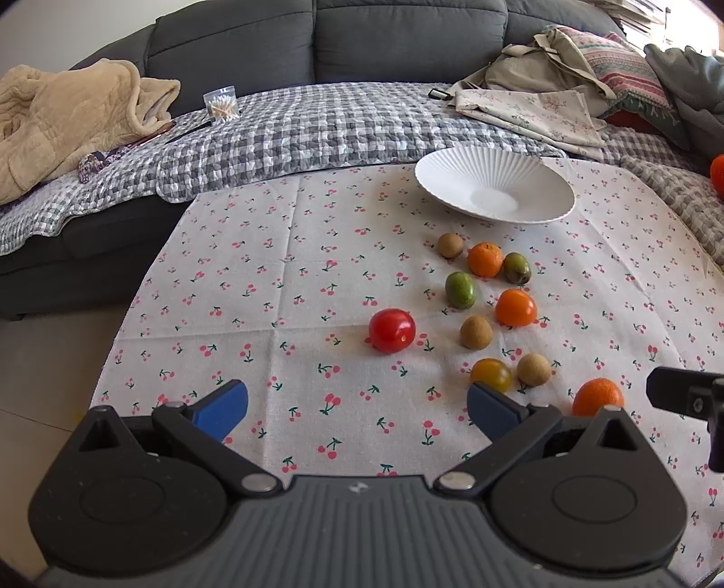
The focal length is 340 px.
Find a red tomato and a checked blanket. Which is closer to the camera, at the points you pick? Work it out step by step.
Red tomato: at (392, 329), depth ≈ 26.1 cm
Checked blanket: at (316, 121), depth ≈ 52.4 cm
Comparison: 26.1 < 52.4
Answer: red tomato
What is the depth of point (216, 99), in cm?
58.7
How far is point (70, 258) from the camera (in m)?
0.614
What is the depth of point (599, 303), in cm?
28.2
